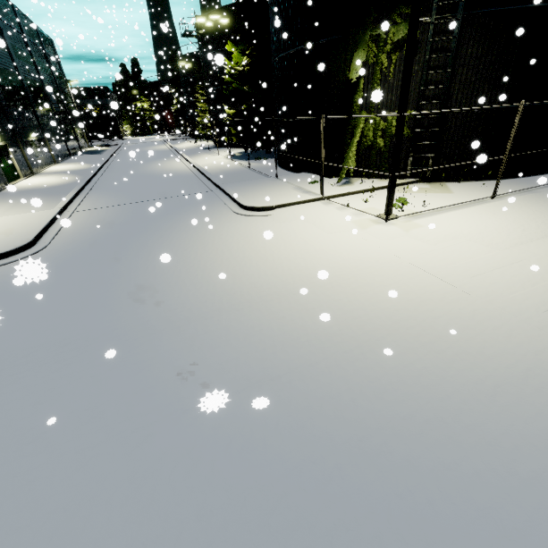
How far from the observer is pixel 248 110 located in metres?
24.6

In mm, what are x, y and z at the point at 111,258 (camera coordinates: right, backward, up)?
(-4830, -8519, 446)

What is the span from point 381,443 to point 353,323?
2.20 m

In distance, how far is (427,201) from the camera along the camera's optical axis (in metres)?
11.0

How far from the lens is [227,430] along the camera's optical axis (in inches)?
142

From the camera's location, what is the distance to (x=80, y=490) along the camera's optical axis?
123 inches

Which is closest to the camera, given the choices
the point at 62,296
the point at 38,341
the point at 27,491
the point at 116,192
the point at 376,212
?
the point at 27,491

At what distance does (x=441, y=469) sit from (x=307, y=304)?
3.36m

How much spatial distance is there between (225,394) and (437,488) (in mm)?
3027

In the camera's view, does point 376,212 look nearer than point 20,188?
Yes

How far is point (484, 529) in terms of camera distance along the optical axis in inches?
102

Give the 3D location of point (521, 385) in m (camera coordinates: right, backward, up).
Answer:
(3.39, -3.88, -1.53)

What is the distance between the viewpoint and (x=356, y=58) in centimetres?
1172

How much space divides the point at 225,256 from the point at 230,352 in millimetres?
3876

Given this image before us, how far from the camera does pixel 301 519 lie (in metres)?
2.77

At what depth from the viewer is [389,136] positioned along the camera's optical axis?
43.1 feet

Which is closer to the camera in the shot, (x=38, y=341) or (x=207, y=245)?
(x=38, y=341)

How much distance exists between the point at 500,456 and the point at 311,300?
11.8 feet

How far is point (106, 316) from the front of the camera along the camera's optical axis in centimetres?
593

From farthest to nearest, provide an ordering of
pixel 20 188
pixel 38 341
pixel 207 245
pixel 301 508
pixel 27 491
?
pixel 20 188 > pixel 207 245 > pixel 38 341 > pixel 27 491 > pixel 301 508

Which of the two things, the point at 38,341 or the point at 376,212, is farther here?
the point at 376,212

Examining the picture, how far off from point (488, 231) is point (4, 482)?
11096 mm

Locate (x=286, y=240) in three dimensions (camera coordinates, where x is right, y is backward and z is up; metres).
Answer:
(0.39, -8.81, 1.01)
